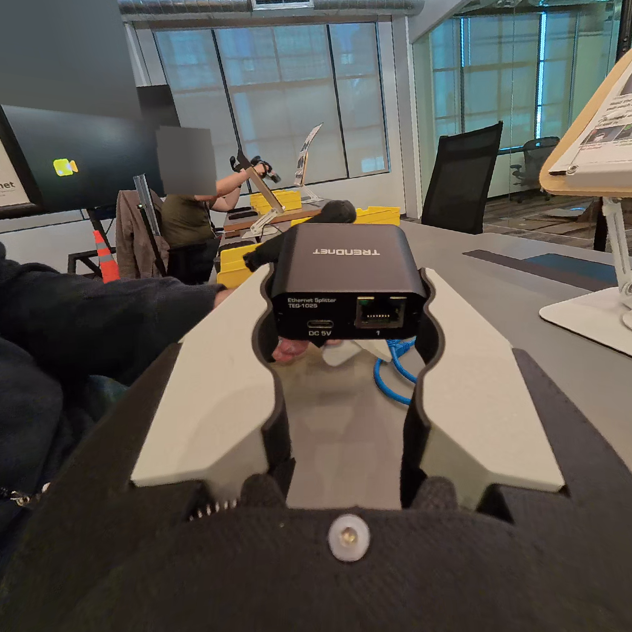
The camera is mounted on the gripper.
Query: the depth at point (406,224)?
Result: 49.2 inches.
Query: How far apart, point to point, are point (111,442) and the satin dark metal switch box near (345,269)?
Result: 3.2 inches.
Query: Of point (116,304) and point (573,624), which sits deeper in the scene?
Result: Point (116,304).
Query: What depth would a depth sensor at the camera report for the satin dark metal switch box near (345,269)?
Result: 4.7 inches.
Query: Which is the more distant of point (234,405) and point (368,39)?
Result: Point (368,39).
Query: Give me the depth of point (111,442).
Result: 2.8 inches.
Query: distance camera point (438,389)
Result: 3.0 inches.
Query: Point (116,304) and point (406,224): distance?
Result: 42.8 inches.
